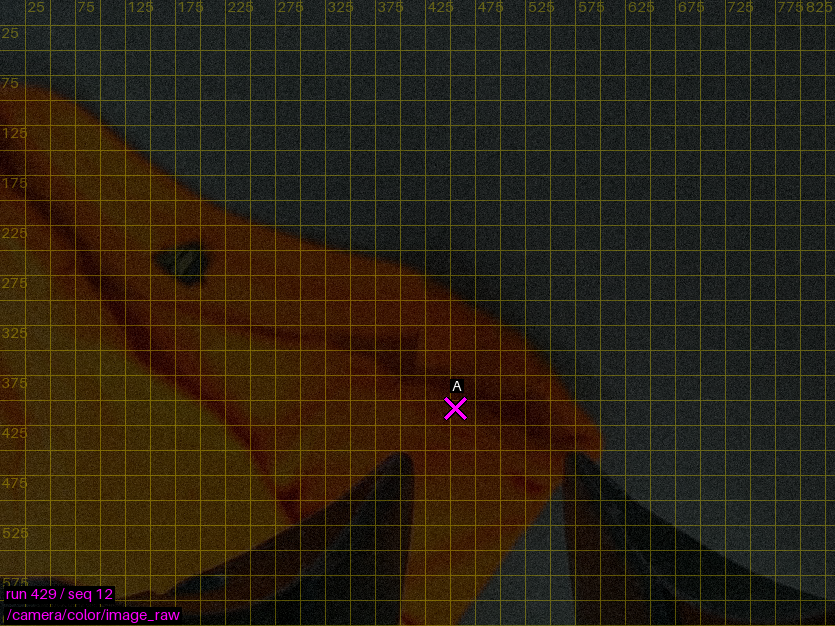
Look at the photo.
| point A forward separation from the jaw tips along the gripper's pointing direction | 2.1 cm |
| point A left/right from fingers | 0.9 cm left |
